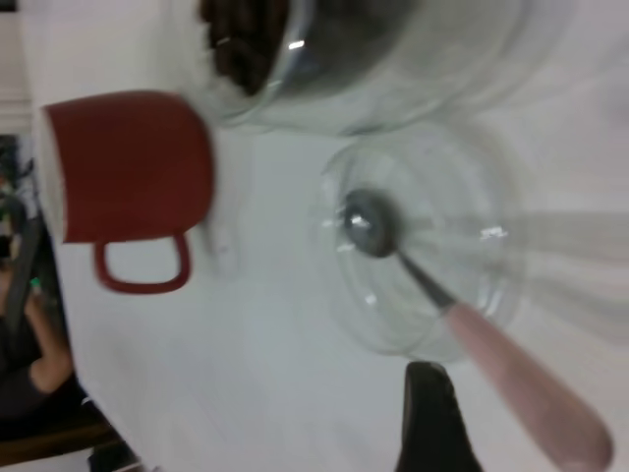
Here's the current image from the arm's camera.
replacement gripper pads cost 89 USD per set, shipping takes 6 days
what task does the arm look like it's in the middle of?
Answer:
It seems to be handling or reaching for a spoon-like utensil at a small dish on a white table.
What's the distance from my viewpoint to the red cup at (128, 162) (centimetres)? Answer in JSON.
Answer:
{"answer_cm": 33.2}
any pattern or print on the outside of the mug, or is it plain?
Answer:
The outside looks plain, with no visible pattern or print.
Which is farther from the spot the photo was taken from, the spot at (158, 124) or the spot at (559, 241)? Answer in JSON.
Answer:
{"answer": "spot at (158, 124)"}
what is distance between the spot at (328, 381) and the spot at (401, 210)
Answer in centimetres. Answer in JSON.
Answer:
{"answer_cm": 10.9}
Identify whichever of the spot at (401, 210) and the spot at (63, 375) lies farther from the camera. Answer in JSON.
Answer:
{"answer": "spot at (63, 375)"}
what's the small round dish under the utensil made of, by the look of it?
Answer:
It looks like clear glass or clear plastic.
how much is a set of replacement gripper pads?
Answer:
89 USD
